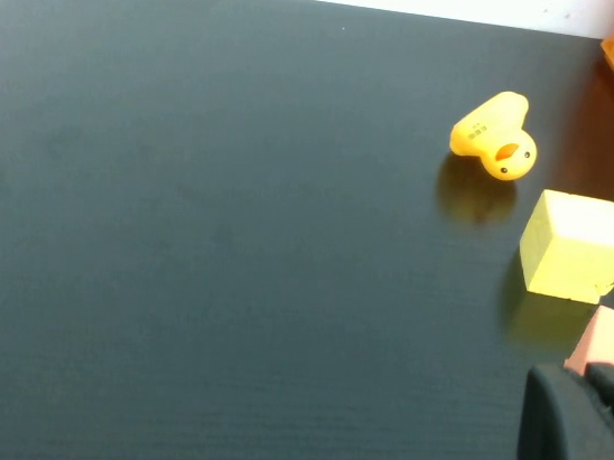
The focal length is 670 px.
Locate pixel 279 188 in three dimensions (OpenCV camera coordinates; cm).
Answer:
(-1.5, -2.2, 36.6)

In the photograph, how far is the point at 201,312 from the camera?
0.949 feet

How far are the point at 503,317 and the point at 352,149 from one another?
0.471ft

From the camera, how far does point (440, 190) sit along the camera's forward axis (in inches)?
15.23

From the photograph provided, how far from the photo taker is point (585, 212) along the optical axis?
322mm

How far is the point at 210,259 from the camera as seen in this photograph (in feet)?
1.036

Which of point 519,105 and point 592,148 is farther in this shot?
point 592,148

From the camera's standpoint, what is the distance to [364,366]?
27.9 centimetres

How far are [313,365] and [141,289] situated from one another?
82mm

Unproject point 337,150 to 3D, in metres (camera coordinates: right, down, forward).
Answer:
(0.018, -0.047, 0.403)

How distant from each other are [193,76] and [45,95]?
9.3cm

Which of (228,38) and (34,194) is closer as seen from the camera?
(34,194)

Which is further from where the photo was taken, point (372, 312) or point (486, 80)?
point (486, 80)

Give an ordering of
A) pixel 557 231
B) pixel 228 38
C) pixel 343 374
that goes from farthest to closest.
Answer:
1. pixel 228 38
2. pixel 557 231
3. pixel 343 374

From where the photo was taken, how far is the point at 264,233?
335 mm

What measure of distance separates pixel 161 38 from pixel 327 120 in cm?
14.2

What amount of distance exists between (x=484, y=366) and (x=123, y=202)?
0.620 ft

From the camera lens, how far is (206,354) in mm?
273

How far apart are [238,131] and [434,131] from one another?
12.7 centimetres

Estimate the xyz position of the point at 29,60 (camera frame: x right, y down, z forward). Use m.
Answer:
(-0.173, -0.106, 0.431)

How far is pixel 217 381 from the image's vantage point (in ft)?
0.865

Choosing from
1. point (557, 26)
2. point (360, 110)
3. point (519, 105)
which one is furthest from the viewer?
point (557, 26)

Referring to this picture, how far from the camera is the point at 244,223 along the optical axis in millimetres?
339
